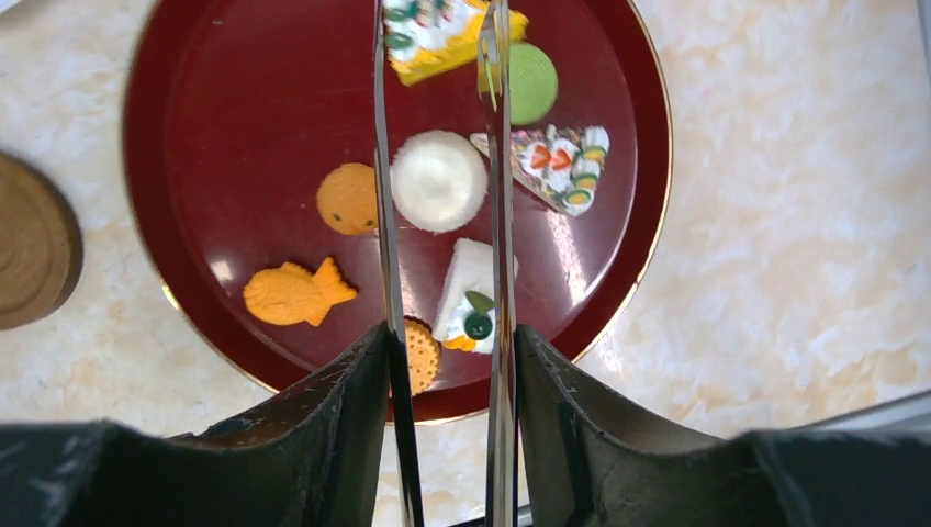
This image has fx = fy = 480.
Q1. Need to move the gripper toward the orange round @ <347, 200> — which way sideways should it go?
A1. left

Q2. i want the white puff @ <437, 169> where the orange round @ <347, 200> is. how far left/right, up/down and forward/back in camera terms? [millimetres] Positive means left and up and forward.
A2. [54, -13, 24]

